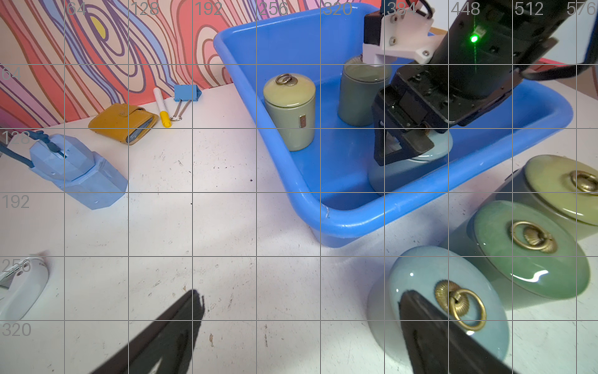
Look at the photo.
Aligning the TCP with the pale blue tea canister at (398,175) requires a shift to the right.
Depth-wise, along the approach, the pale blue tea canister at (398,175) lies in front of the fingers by 6.3 inches.
